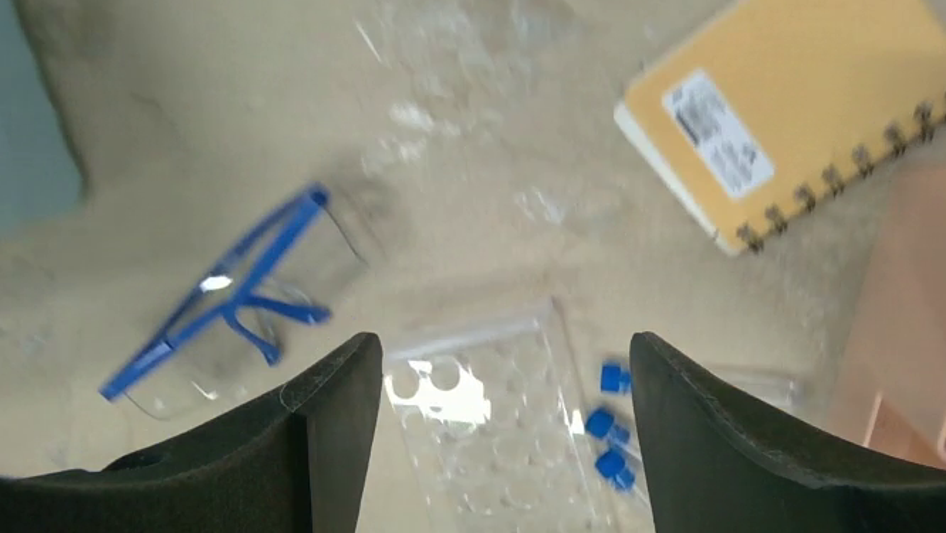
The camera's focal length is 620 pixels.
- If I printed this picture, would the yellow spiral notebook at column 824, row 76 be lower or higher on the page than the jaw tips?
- The yellow spiral notebook at column 824, row 76 is higher in the picture.
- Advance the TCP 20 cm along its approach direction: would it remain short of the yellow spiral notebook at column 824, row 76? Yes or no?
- no
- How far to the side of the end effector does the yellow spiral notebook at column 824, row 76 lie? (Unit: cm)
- About 11.9 cm to the right.
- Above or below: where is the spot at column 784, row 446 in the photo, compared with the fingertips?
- The spot at column 784, row 446 appears below the fingertips in the photo.
